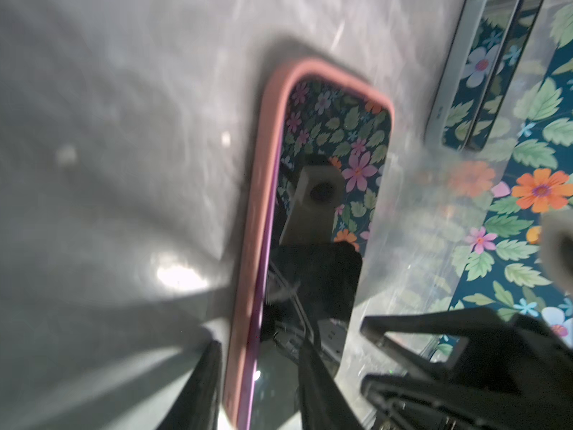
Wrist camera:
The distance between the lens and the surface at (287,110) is 8.0 cm.
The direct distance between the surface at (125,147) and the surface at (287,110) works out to 5.0 cm.
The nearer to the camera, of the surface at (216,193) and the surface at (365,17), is the surface at (216,193).
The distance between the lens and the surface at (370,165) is 10.8 cm.
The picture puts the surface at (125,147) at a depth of 5.4 cm.
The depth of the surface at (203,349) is 9.1 cm.
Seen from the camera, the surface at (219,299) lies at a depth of 9.0 cm.
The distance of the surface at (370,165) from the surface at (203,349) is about 9.9 cm.
